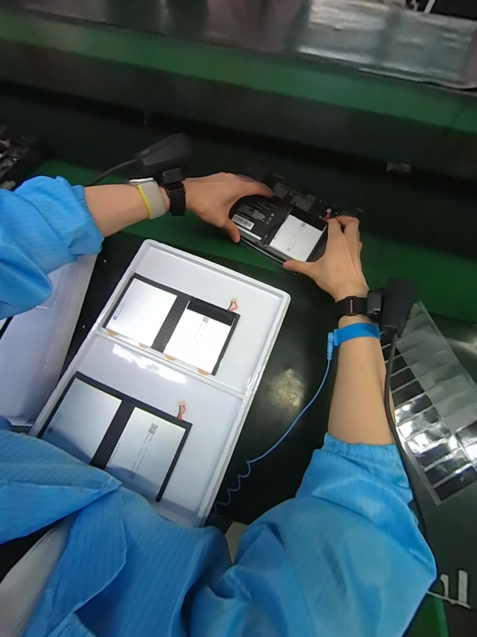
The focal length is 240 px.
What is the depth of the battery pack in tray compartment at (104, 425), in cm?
30.3
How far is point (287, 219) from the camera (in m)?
0.439
